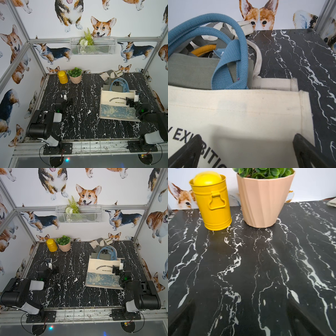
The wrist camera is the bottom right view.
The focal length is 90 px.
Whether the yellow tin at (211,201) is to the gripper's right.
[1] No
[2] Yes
1
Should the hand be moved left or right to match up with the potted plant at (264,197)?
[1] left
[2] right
2
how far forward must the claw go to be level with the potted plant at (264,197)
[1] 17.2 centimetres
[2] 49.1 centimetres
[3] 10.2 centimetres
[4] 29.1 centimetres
1
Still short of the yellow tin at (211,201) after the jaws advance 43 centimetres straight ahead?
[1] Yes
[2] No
2
